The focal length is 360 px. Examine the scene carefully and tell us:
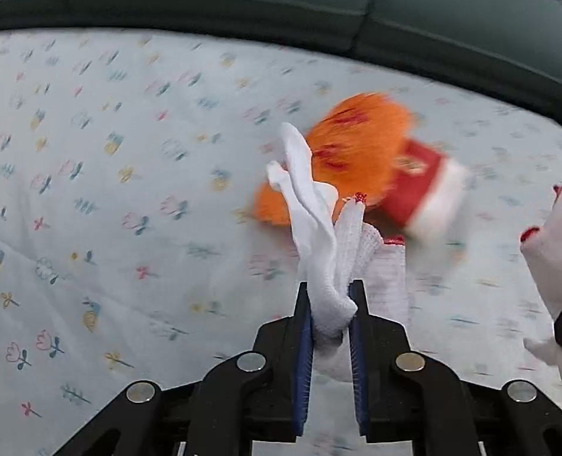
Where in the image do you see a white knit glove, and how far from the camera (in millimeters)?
(315, 222), 107 millimeters

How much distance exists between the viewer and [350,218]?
140 mm

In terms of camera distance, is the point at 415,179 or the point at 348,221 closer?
the point at 348,221

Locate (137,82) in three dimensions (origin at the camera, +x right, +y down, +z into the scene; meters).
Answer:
(-0.138, -0.131, 0.305)

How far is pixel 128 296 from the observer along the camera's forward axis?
228 millimetres

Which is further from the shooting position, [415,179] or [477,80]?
[477,80]

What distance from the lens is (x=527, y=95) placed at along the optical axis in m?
0.718

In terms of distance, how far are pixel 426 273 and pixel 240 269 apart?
0.448ft

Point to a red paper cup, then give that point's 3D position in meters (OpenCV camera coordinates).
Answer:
(424, 192), at (0.103, -0.025, 0.246)

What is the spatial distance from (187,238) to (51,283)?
109 mm

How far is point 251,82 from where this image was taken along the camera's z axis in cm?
32.0

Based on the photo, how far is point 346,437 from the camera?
20.4 cm

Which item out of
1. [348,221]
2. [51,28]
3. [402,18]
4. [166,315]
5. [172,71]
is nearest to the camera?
[348,221]

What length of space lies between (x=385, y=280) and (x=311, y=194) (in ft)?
0.165

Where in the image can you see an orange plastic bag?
[359,157]

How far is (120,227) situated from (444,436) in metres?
0.244

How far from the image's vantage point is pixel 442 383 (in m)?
0.069

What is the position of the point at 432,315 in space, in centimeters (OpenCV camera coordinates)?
(10.9, 6.6, 24.4)

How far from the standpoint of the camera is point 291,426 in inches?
2.71

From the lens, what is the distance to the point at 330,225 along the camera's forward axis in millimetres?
107
